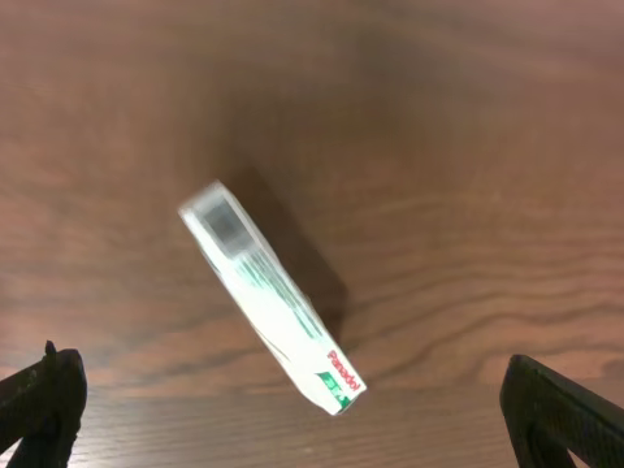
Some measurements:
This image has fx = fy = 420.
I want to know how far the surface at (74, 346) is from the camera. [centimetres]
21.6 centimetres.
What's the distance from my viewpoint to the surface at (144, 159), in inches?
9.3 inches.
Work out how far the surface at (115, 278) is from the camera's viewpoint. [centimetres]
22.5 centimetres.
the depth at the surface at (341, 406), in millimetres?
197 millimetres.
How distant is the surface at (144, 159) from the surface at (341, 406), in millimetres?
168 millimetres.
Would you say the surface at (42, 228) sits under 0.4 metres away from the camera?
Yes.
